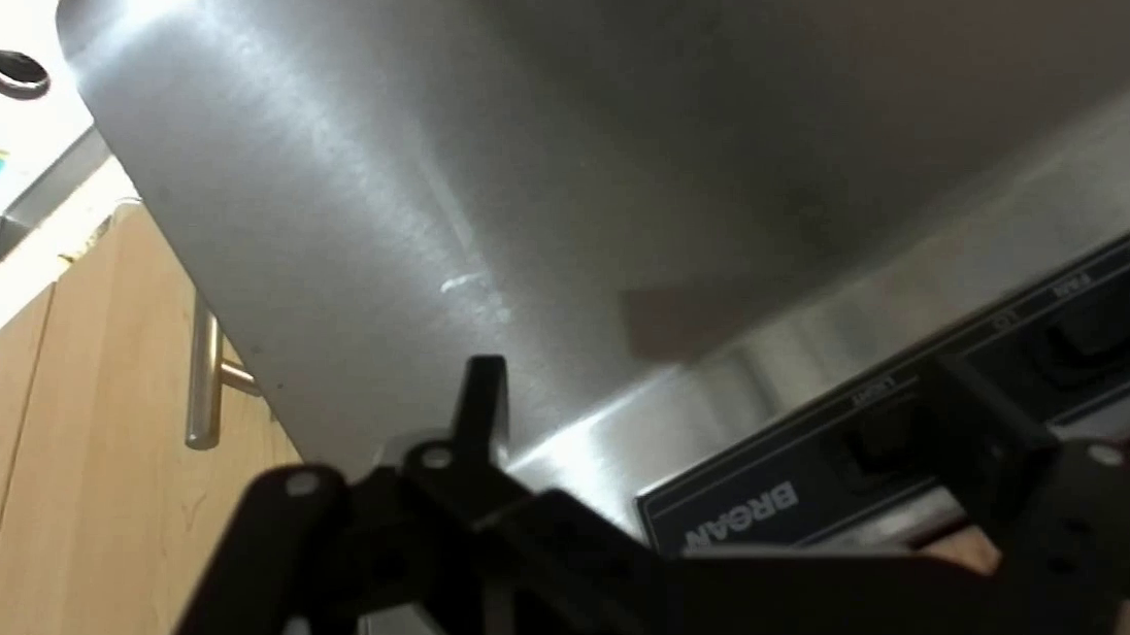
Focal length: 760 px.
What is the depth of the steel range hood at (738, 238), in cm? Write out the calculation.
Physical size ~ 21.6 cm
Edge pixels: (167, 238), (1108, 238)
Apparent size = 1108 - 167 = 941 px
Depth = focal length * physical size / apparent size = 760 * 21.6 / 941 = 17.4 cm
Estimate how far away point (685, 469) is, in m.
0.198
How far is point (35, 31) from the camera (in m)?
1.077
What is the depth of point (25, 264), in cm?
118.2
